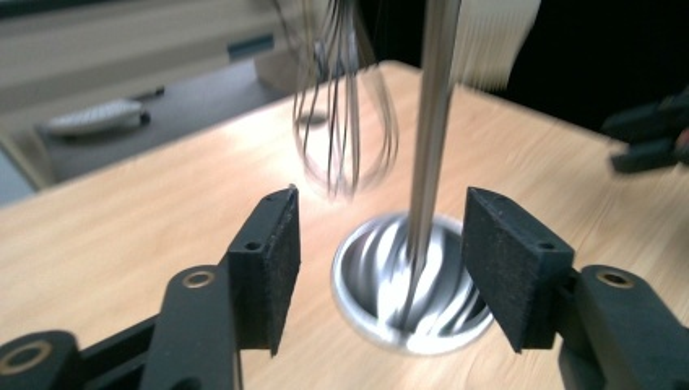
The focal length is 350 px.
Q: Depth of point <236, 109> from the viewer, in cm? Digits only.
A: 182.6
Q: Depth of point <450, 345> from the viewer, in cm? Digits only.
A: 26.4
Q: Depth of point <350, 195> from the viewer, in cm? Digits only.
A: 39.9
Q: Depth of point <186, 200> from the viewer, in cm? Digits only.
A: 40.5
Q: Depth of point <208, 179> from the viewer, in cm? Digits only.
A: 43.3
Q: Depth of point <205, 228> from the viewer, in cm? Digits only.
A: 37.0
